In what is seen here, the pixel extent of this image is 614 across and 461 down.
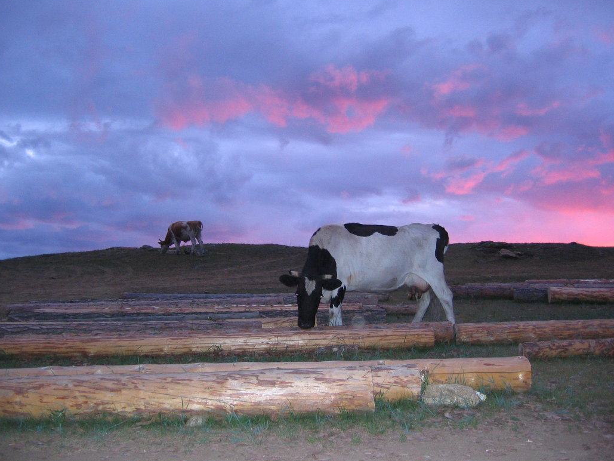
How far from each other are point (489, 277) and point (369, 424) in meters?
16.3

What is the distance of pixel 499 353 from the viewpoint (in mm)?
8904

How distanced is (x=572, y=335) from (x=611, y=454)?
16.5ft

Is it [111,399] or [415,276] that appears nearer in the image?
[111,399]

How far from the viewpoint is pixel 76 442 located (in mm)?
5183

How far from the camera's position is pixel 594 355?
27.8ft

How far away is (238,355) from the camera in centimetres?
860

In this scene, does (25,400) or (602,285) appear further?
(602,285)

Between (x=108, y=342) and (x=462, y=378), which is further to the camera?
(x=108, y=342)

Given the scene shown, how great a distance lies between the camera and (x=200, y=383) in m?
5.68

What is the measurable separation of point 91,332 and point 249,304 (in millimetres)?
4054

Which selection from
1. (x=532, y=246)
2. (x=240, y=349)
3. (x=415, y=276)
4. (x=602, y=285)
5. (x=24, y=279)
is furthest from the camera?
(x=532, y=246)

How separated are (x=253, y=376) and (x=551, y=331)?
641cm

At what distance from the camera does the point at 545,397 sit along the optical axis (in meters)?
6.34

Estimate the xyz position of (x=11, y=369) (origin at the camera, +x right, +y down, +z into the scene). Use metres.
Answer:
(-4.10, 1.94, 6.81)

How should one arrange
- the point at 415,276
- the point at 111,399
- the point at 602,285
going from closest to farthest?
the point at 111,399 → the point at 415,276 → the point at 602,285

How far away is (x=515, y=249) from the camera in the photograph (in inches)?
1156

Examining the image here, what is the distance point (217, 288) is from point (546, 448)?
16289mm

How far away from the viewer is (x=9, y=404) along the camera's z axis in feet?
18.7

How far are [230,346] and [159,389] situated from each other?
9.46ft

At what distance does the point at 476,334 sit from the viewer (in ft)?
30.8

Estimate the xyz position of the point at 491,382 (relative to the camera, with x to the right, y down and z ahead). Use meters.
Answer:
(2.44, 2.00, 6.49)

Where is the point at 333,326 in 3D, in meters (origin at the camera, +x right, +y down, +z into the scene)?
(0.50, 1.79, 9.10)
